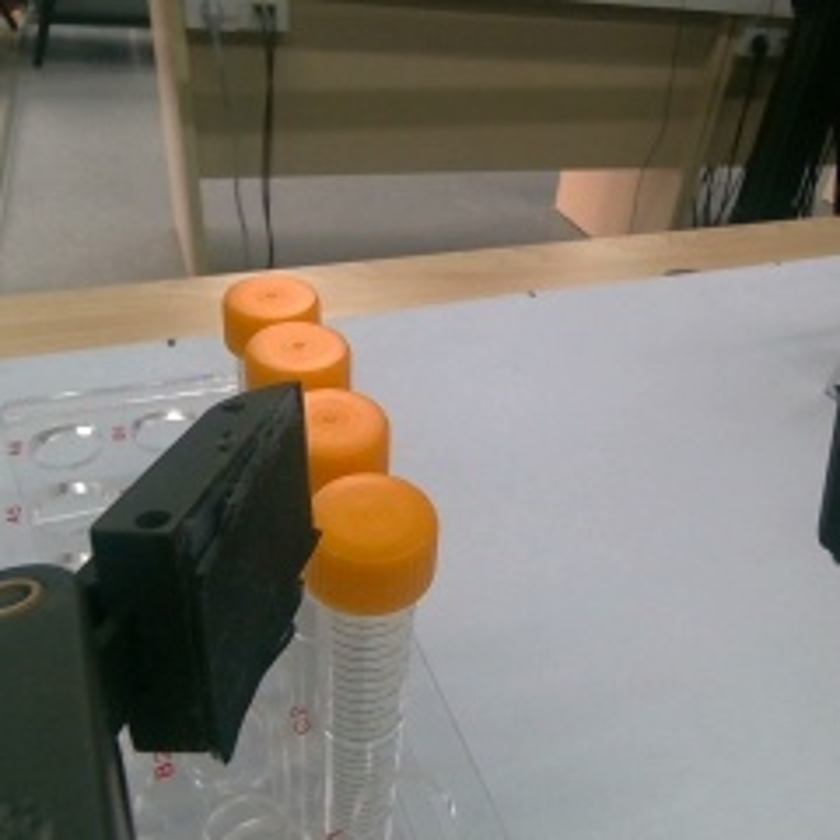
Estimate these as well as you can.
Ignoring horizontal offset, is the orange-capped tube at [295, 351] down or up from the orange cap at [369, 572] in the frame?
Up.
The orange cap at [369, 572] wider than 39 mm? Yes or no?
No.
